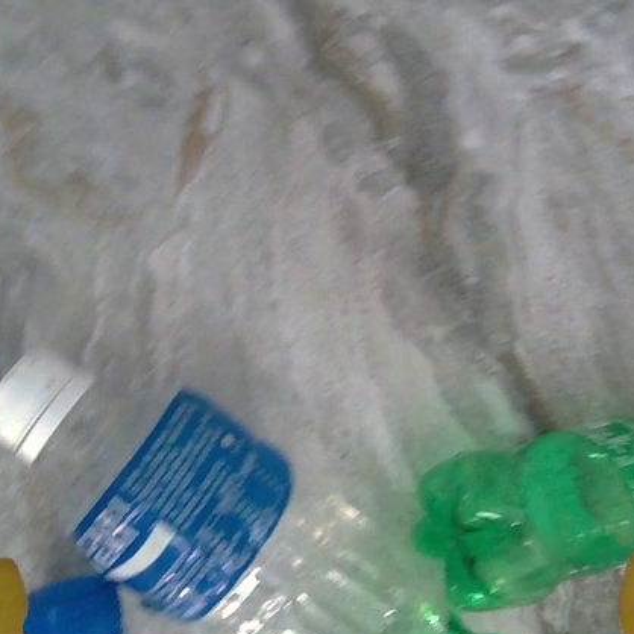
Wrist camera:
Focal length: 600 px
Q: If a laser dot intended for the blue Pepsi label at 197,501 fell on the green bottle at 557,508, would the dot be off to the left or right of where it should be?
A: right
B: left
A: A
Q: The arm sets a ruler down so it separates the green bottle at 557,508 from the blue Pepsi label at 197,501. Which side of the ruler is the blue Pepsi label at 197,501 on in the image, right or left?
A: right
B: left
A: B
